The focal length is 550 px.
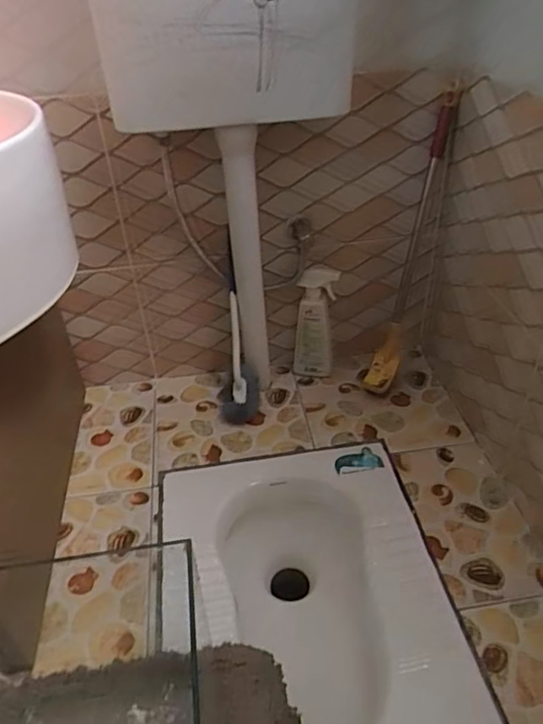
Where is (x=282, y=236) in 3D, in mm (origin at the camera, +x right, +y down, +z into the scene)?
(22, -237, 1044)

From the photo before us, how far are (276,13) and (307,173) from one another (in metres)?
0.290

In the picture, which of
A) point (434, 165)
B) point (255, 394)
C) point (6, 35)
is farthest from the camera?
point (255, 394)

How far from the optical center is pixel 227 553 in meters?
0.996

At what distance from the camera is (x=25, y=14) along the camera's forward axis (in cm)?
80.6

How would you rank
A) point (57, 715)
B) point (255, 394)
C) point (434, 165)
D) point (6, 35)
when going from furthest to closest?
1. point (255, 394)
2. point (434, 165)
3. point (6, 35)
4. point (57, 715)

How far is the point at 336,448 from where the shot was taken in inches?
40.63

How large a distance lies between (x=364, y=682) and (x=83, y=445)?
64.3cm

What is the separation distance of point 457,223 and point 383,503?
1.700 ft

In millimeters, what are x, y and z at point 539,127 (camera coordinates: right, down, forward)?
(353, -308, 728)

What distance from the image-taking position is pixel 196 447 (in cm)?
104.3

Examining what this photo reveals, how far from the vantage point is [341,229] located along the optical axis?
3.454ft

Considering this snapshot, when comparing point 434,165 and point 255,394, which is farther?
point 255,394

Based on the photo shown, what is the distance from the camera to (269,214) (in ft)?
3.331

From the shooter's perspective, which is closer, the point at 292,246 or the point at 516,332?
the point at 516,332

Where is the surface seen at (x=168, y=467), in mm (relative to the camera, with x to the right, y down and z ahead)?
(-188, 193, 1006)

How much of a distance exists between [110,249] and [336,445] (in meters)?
0.555

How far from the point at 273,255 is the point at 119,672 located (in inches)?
28.61

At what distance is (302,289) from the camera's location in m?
1.088

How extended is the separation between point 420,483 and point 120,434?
571 mm

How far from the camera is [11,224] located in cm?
56.6

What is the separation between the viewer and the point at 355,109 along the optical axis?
913mm
